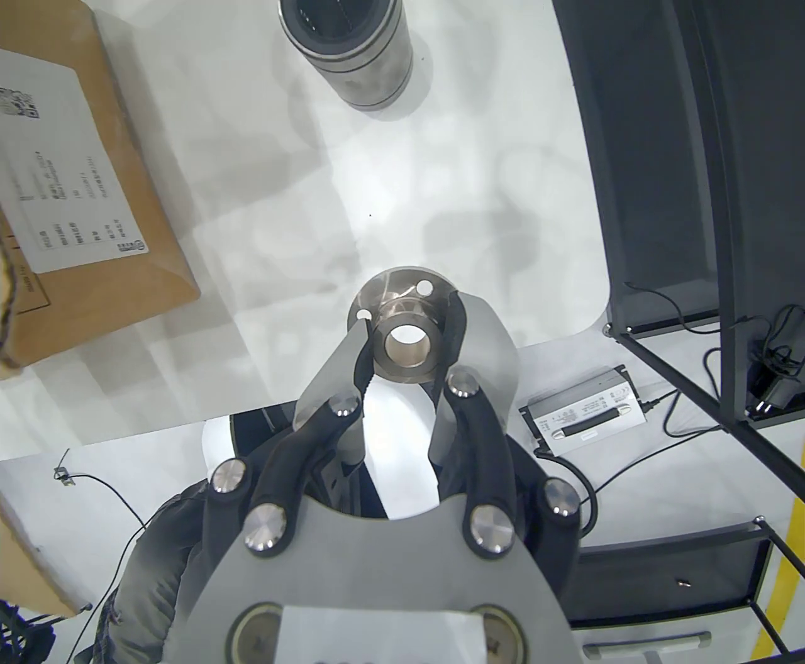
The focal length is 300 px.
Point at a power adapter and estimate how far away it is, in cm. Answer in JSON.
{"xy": [583, 410], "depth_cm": 74.1}
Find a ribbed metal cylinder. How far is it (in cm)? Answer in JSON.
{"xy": [354, 51], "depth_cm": 11.8}
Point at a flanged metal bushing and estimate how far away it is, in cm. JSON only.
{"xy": [404, 287], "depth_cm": 12.7}
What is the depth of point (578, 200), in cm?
17.9
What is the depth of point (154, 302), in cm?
21.0
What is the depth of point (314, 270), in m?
0.228
